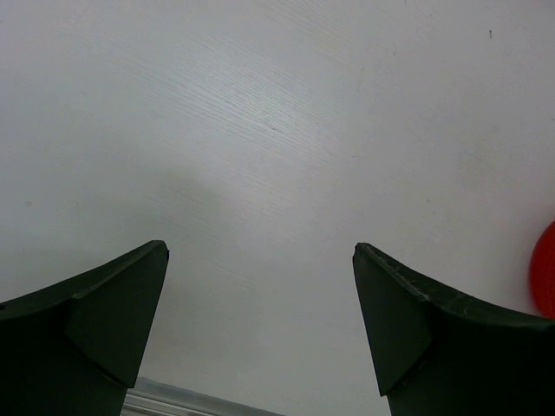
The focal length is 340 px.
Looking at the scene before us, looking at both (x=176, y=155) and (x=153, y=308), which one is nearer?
(x=153, y=308)

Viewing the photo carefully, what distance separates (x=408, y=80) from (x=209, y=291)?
1.069 ft

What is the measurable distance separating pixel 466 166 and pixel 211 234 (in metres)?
0.322

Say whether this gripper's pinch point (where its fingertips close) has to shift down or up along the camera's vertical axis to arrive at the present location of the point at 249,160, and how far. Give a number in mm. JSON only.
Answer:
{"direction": "up", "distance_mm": 69}

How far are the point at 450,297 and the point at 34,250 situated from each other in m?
0.350

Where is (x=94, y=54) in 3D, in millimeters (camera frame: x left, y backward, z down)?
(161, -309, -144)

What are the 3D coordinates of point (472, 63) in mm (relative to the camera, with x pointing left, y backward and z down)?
(-243, -407, -178)

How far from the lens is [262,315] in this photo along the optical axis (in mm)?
375

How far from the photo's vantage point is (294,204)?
37.0 cm

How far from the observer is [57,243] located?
317 mm

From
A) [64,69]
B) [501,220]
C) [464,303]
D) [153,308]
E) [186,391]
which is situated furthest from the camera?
[501,220]

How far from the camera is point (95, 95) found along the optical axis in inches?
12.29

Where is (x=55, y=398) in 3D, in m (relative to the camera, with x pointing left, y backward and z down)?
(0.049, -0.076, 0.042)

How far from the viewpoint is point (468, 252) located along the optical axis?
43.5 cm

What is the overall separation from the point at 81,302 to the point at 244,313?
11.83 inches

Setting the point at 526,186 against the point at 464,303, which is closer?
the point at 464,303

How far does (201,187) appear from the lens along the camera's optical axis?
344 millimetres

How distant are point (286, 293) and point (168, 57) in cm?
27.1

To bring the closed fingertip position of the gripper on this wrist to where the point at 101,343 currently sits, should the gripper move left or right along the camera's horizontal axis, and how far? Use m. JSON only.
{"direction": "left", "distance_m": 0.041}

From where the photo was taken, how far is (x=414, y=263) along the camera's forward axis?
0.417 metres

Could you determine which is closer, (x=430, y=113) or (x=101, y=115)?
(x=101, y=115)

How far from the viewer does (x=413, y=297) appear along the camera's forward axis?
0.089 metres

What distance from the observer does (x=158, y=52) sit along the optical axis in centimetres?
32.2

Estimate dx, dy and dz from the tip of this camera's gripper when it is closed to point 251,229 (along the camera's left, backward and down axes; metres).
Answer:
(0.016, -0.212, 0.002)

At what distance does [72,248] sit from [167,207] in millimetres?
96

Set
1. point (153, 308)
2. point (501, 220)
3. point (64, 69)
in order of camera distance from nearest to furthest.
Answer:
point (153, 308) → point (64, 69) → point (501, 220)

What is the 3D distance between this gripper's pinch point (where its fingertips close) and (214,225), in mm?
209
